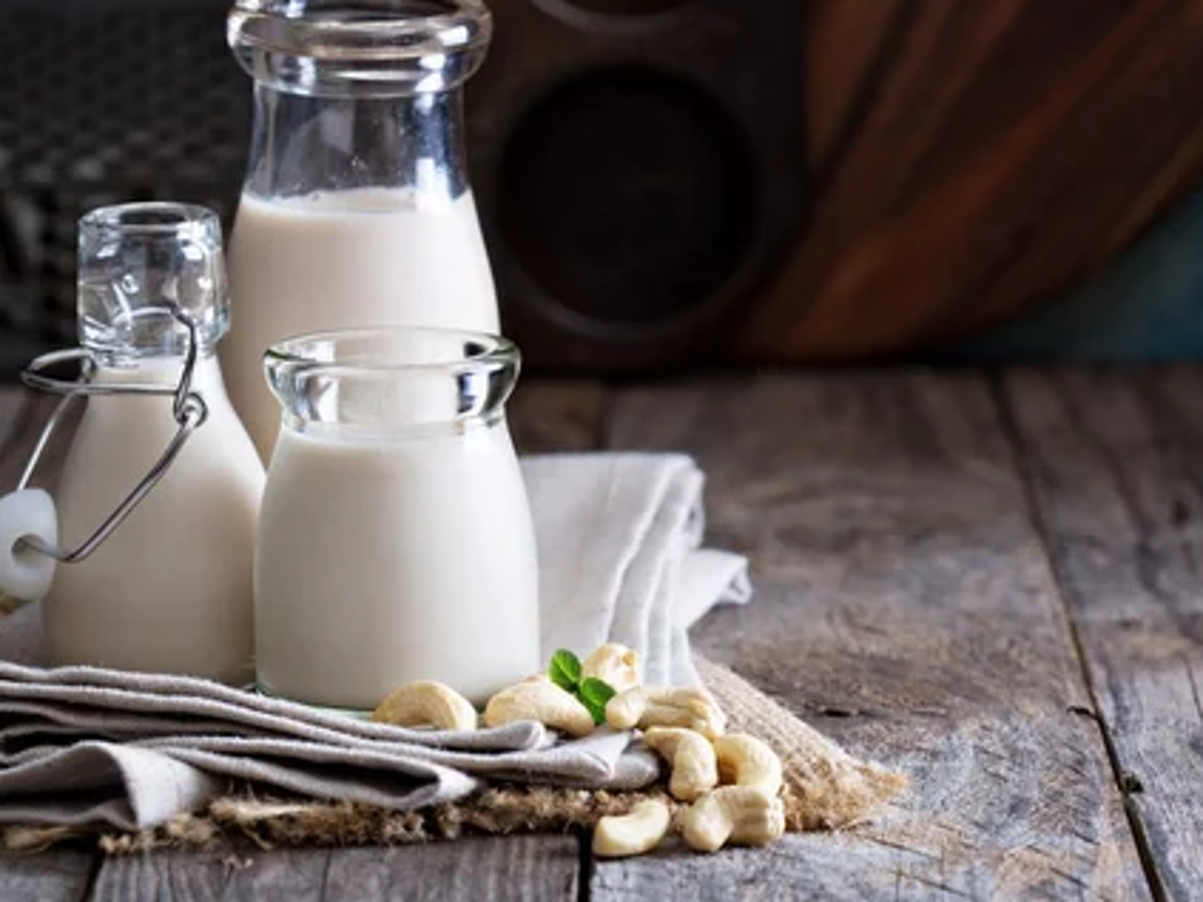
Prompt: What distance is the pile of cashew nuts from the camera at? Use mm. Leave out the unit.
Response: 963

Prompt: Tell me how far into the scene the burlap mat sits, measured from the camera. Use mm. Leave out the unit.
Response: 943

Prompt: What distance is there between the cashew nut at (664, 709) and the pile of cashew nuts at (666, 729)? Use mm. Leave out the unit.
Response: 14

